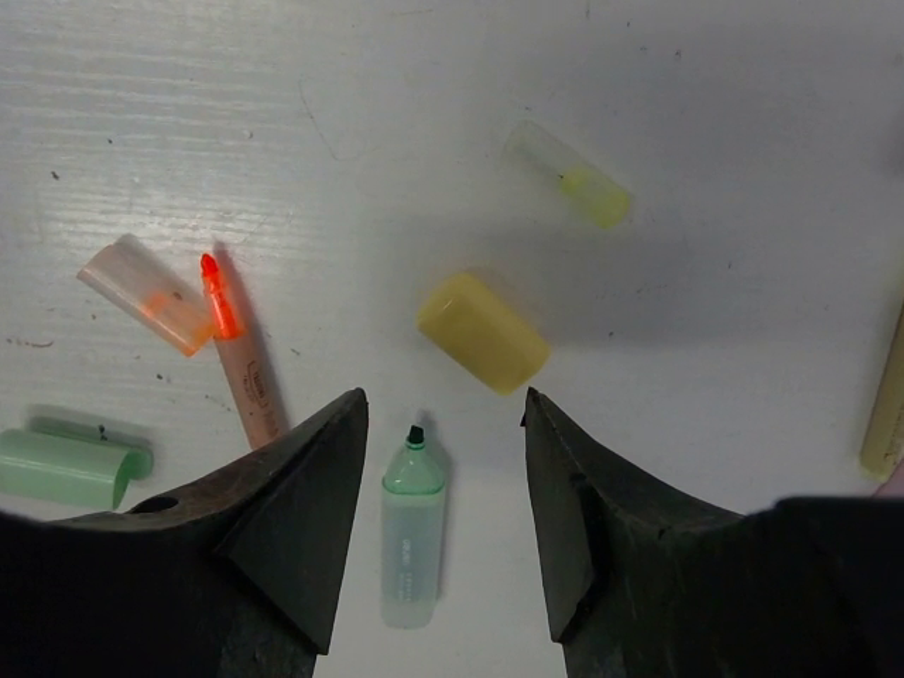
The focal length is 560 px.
1. what is distance of the orange-red pen to the camera
Round it.
Close to 17 centimeters.
2. Would you mind estimating how wide the cap at [123, 271] is? Round it.
2 centimeters wide.
3. From where this photo was taken, how far away is the cap at [123, 271]? Round it.
Approximately 17 centimeters.
4. Measure the cap at [123, 271] for me, longest side. Round it.
Maybe 4 centimeters.
